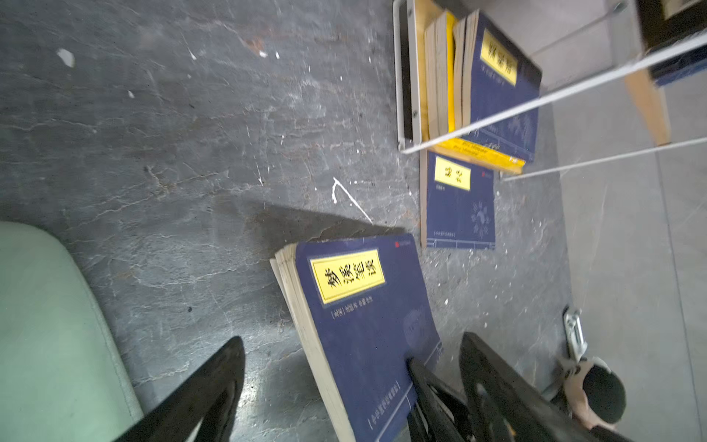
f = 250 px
- Right or left: which way to slide the gripper toward the navy book located at (506, 77)? Reply in plain English.
- Relative to the end effector, the navy book located at (506, 77) falls on the right.
- how much further does the gripper need to advance to be level with the navy book located at (506, 77)
Use cm. Reply in plain English.
- Along the gripper's pointing direction, the navy book located at (506, 77) lies ahead of the fingertips by 29.3 centimetres.
- What is the distance between the camera and the yellow cover label located at (344, 273) in cm? Reply in plain English.
- Measured from the camera, the yellow cover label located at (344, 273) is 19.7 centimetres away.
